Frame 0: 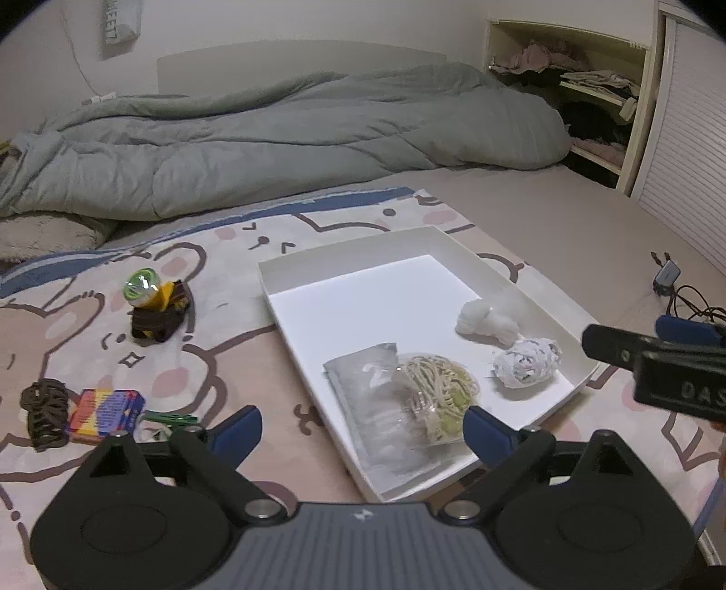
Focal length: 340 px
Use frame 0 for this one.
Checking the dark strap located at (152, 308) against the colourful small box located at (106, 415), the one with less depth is the colourful small box.
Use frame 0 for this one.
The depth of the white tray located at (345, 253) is 45.2 centimeters.
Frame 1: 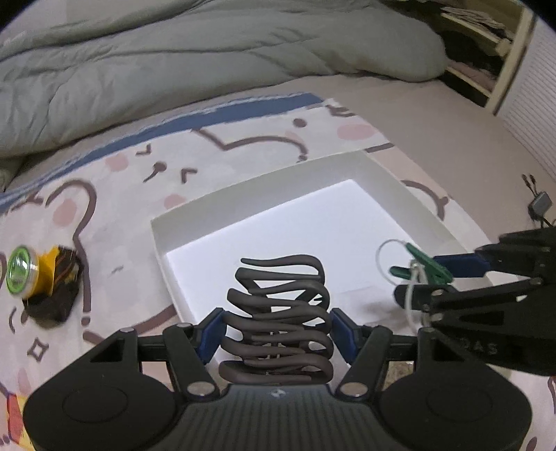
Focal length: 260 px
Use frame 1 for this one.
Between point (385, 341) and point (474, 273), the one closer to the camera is point (385, 341).
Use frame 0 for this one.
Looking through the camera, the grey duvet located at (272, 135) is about 67.7 centimeters away.
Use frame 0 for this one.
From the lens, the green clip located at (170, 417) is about 26.5 centimeters away.
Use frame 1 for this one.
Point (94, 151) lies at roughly 34.0 centimeters from the camera.
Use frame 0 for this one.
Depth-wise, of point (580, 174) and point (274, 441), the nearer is point (274, 441).
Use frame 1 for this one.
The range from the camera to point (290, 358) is 12.0 centimeters.
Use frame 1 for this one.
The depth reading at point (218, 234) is 27.1 centimeters.
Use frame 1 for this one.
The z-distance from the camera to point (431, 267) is 16.5 centimeters.
